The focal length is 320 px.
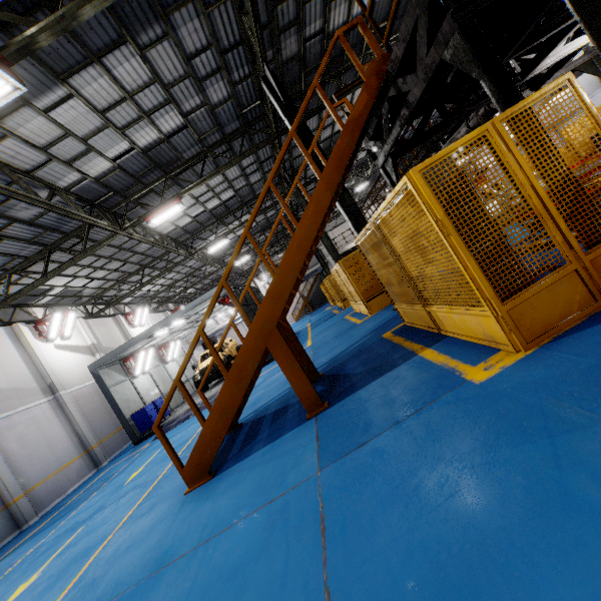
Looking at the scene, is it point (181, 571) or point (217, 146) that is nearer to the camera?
point (181, 571)

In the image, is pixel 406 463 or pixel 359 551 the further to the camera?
pixel 406 463

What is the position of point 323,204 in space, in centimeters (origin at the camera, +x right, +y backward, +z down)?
(38, -525, -158)

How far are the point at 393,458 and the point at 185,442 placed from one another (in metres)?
8.09

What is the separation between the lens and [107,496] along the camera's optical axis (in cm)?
866

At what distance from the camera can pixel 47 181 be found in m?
10.2

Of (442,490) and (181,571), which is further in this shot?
(181,571)

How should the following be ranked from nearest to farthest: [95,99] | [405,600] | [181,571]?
[405,600]
[181,571]
[95,99]

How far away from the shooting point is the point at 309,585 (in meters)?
2.20

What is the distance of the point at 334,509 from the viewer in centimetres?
278

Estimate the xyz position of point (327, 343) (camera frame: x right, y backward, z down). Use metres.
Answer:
(0.95, -11.33, 1.50)

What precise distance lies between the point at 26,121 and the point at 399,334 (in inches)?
413

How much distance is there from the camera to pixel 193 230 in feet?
66.9

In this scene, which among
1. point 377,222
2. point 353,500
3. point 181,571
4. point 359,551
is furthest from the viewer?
point 377,222

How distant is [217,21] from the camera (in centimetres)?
841

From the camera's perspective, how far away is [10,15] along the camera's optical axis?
5.58 m

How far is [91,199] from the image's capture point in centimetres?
1220

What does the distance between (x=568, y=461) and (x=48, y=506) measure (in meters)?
17.0

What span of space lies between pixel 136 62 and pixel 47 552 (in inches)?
456

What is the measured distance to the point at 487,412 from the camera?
2.78 metres

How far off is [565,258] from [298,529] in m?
3.73

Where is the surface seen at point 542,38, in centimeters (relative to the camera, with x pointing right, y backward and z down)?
(424, -549, -459)

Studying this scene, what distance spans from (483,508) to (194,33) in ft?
36.7
